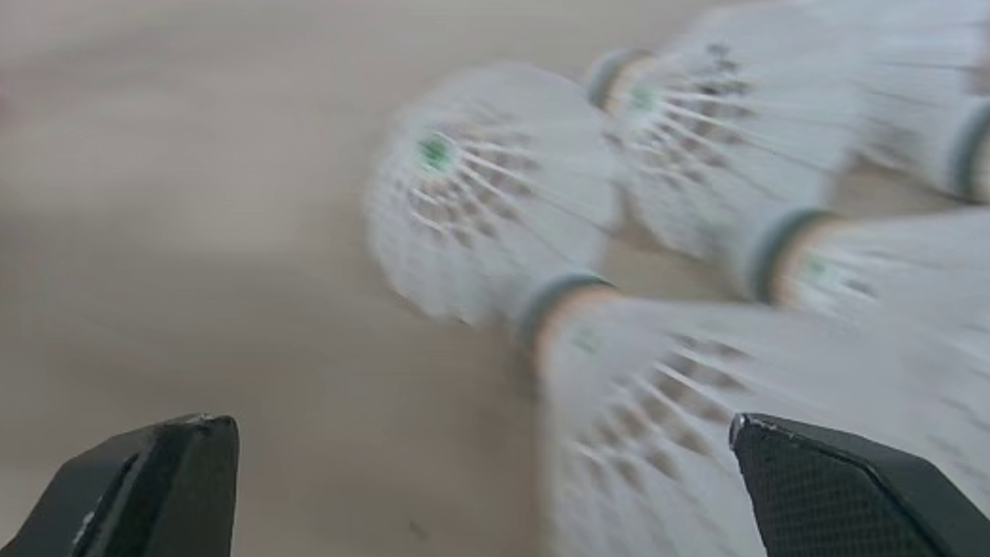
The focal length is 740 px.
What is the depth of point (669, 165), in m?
0.20
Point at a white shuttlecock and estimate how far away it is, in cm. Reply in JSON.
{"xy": [492, 187], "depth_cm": 20.7}
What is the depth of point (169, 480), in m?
0.07
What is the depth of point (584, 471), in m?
0.14
